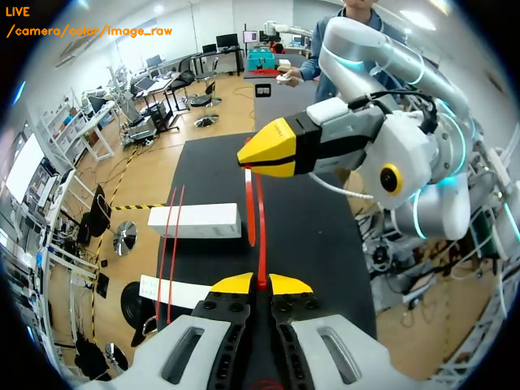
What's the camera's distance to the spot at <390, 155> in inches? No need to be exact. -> 4 in.
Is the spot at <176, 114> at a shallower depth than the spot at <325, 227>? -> No.
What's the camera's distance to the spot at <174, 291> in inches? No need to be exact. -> 13 in.
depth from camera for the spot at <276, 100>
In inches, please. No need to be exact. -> 61 in.
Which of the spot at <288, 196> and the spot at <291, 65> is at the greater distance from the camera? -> The spot at <291, 65>.
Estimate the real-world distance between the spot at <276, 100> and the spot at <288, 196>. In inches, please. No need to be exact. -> 55 in.
